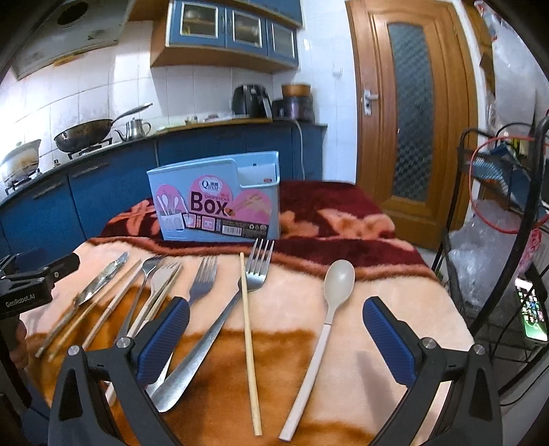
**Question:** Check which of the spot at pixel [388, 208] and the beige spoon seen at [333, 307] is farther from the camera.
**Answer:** the spot at pixel [388, 208]

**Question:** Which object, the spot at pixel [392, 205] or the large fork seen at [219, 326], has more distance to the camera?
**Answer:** the spot at pixel [392, 205]

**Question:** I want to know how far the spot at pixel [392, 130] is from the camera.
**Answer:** approximately 106.0cm

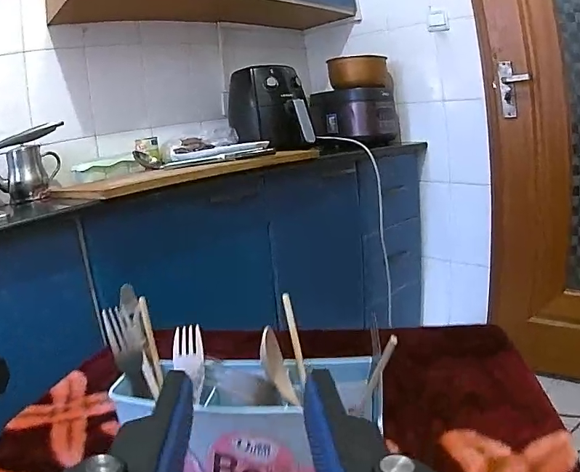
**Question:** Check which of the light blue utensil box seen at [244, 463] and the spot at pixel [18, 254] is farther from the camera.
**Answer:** the spot at pixel [18, 254]

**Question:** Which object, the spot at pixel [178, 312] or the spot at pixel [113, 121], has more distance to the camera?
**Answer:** the spot at pixel [113, 121]

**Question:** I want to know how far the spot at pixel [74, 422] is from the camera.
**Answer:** approximately 40.9cm

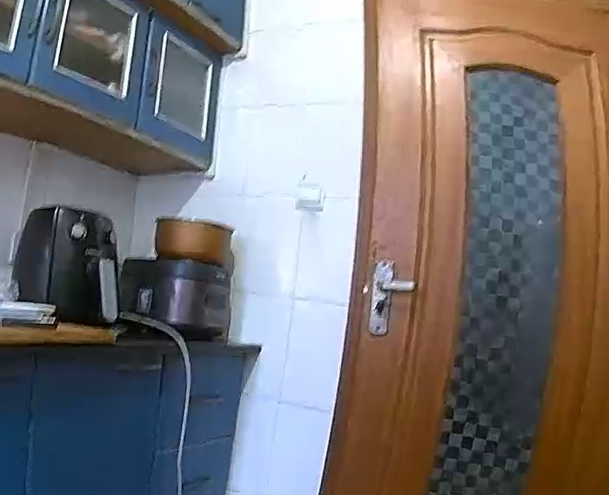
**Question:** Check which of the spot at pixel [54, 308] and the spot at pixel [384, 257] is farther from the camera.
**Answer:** the spot at pixel [384, 257]

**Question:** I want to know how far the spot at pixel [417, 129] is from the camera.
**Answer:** approximately 137.6cm

